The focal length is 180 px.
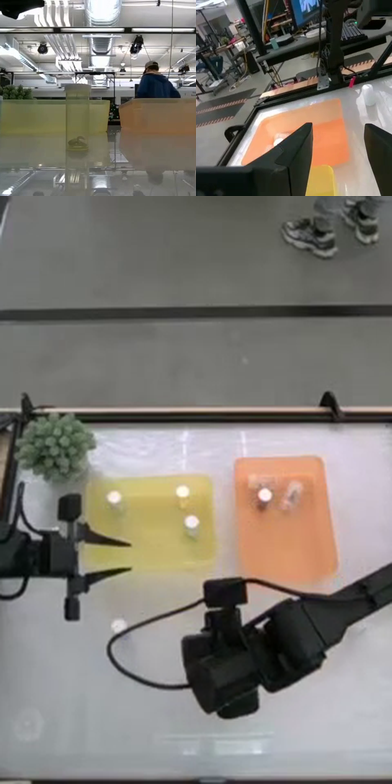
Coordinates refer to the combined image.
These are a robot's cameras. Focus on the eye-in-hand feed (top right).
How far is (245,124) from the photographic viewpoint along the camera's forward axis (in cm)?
69.5

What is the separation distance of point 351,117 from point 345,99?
0.336ft

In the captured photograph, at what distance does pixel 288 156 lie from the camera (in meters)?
0.07

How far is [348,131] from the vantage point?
1.504 feet

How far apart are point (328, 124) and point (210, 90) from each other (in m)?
4.25

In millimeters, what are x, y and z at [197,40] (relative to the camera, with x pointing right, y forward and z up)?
(-1959, 4018, 1201)

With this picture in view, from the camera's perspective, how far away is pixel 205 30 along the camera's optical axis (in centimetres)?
459.2

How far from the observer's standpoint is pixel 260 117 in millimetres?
729

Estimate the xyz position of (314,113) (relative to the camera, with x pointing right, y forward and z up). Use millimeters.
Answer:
(63, 529, -48)

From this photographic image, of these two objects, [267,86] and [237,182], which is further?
[267,86]

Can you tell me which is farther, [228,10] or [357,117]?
[228,10]

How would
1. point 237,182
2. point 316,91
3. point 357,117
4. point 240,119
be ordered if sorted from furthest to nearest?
point 240,119 > point 316,91 > point 357,117 > point 237,182

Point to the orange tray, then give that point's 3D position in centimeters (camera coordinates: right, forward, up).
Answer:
(330, 137), at (9.8, 46.6, -10.7)

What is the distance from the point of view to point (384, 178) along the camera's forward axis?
74 millimetres

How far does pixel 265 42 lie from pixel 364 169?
3.124ft

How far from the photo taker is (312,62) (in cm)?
352.8

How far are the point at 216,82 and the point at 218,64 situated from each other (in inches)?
16.31

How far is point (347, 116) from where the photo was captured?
0.51 metres
